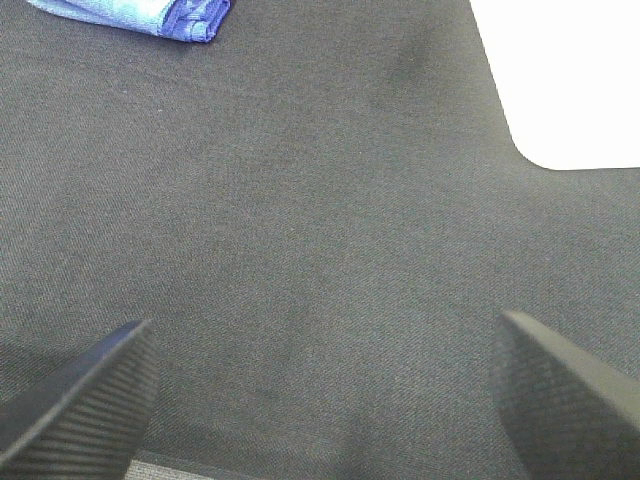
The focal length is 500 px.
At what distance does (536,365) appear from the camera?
9.9 cm

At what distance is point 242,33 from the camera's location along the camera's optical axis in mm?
455

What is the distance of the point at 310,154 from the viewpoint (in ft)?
1.307

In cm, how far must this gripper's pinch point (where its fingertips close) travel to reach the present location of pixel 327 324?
22.0

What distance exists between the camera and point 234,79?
432mm

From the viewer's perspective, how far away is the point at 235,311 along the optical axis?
0.340 metres

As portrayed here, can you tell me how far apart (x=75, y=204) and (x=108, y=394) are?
1.042 ft

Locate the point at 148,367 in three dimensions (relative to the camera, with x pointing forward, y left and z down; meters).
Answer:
(0.114, 0.039, 0.033)

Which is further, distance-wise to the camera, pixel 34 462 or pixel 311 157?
pixel 311 157

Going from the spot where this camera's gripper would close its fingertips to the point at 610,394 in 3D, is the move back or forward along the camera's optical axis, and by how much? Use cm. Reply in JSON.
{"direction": "back", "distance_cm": 4.0}

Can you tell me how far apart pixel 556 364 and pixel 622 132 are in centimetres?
37.8

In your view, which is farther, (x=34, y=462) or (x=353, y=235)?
(x=353, y=235)

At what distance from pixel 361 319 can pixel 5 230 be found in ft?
0.865

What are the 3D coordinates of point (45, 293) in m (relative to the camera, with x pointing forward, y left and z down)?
(0.344, 0.187, 0.048)

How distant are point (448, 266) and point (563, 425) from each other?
0.888ft

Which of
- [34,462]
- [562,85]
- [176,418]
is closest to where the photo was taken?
[34,462]

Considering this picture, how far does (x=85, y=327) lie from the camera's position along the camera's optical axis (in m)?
0.333

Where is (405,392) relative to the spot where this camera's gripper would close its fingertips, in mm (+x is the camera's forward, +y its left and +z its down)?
(199, -54, 76)

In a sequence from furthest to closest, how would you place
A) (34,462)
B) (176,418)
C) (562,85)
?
(562,85) > (176,418) > (34,462)

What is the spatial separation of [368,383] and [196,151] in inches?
8.63

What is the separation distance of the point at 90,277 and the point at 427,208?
0.247 metres

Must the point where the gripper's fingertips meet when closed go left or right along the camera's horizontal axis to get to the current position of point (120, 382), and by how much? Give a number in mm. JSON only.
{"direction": "left", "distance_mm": 40}

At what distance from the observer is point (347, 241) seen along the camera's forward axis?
0.365m

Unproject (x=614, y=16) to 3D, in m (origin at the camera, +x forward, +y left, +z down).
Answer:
(0.457, -0.266, -0.187)

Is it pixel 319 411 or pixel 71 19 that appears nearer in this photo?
pixel 319 411

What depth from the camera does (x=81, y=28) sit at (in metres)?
0.455

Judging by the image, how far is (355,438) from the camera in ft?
1.006
